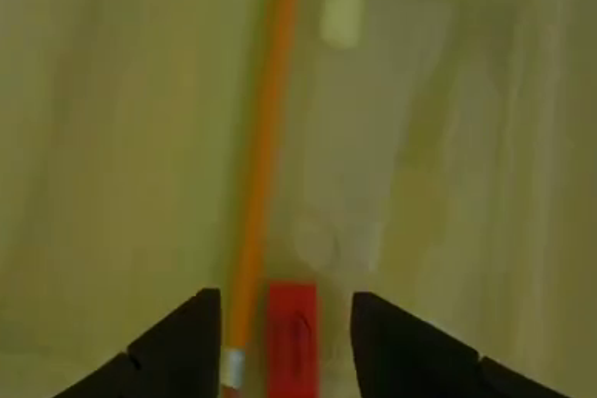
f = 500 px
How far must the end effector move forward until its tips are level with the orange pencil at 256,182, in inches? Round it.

4 inches

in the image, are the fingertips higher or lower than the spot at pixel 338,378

higher

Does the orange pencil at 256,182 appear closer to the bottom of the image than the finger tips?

no

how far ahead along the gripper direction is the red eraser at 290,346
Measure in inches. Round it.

3 inches

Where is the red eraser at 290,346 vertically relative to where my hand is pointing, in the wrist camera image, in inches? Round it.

down by 2 inches

